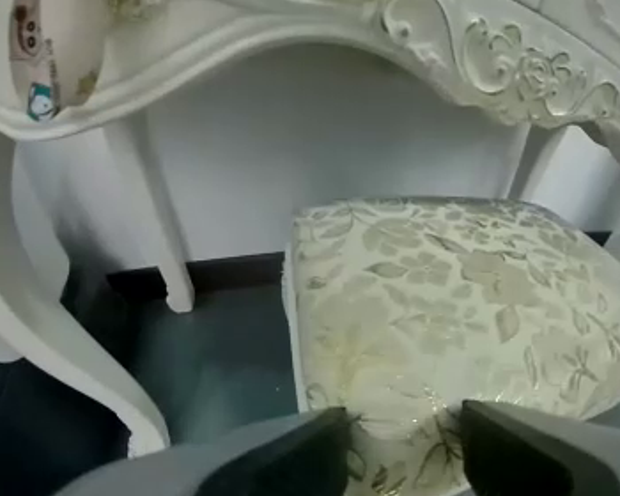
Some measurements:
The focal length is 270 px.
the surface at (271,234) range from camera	0.69 meters
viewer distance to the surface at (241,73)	0.48 meters
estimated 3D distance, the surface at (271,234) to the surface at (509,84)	0.60 meters
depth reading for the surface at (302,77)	0.49 meters
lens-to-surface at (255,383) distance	0.54 meters
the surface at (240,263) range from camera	0.72 meters
